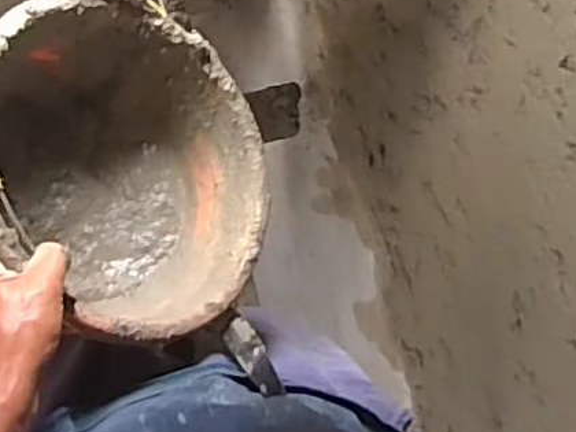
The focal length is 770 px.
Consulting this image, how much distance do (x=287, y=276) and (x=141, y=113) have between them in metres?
1.23

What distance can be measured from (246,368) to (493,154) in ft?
1.53

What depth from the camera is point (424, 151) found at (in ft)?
3.60

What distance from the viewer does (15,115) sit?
0.68m

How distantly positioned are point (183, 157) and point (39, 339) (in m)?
0.28

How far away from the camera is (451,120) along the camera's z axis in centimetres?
99.8

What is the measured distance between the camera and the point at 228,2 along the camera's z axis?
1.85 metres

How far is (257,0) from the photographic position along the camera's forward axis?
1.63 meters

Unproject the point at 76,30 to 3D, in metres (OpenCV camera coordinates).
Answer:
(-0.173, -0.151, 0.603)

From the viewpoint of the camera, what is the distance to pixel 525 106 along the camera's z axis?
0.85 m

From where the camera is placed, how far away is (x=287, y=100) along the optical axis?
1354 mm

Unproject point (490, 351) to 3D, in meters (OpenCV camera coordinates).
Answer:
(0.252, 0.169, 1.058)

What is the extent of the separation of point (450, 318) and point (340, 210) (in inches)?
14.21

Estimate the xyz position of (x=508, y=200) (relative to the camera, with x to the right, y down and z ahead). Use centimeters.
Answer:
(24.8, -2.1, 93.1)

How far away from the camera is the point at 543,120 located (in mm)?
829

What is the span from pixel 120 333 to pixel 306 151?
1.02 metres

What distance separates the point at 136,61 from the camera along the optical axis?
2.137ft

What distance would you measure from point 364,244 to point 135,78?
0.78 m
